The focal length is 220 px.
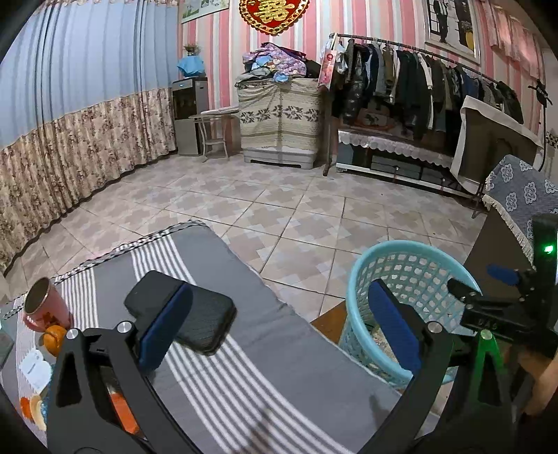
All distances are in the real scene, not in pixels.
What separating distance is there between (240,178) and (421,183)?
171.1 cm

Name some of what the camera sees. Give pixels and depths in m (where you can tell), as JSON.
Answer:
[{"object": "black flat case", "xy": [206, 321], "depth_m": 0.224}, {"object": "pink cup", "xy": [45, 307]}, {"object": "orange fruit", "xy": [53, 338]}, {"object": "small white case", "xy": [33, 371]}]

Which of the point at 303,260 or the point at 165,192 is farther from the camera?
the point at 165,192

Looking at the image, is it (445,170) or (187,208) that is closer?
(187,208)

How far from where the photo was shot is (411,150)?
1618 millimetres

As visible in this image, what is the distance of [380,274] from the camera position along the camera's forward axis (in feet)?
1.17

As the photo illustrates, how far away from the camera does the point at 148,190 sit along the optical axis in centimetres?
172.6

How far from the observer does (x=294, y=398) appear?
16.3 centimetres

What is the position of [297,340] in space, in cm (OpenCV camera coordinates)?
(2.2, 13.7, 22.4)

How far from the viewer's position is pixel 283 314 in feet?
0.84

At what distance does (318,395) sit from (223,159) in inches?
95.62

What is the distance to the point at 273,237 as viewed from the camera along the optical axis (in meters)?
1.17

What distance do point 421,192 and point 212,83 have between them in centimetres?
269.8

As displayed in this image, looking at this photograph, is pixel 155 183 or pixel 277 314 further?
pixel 155 183

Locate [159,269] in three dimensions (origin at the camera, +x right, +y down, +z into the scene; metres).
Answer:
(-0.195, 0.077, 0.310)

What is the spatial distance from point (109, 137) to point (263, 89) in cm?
176.3

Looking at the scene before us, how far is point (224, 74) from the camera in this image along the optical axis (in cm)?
215.0

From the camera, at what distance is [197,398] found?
156 millimetres
